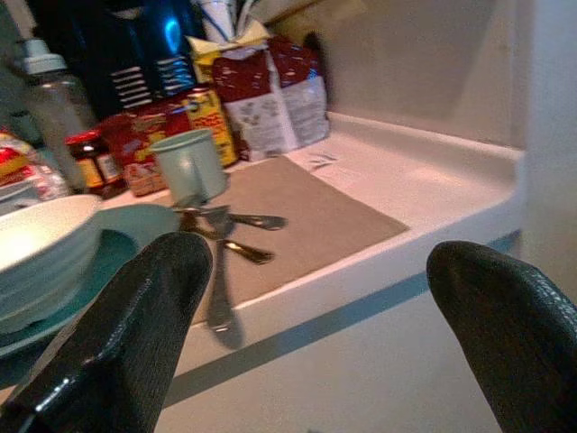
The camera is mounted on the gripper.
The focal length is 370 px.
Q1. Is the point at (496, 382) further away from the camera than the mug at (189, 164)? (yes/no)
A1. No

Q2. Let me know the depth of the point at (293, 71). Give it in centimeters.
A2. 55.0 centimeters

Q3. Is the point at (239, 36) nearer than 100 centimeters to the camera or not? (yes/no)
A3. Yes

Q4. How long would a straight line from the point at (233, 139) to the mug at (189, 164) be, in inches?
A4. 5.6 inches

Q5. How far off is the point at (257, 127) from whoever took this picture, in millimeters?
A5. 557 millimeters

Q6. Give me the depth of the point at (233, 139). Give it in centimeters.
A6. 57.2 centimeters

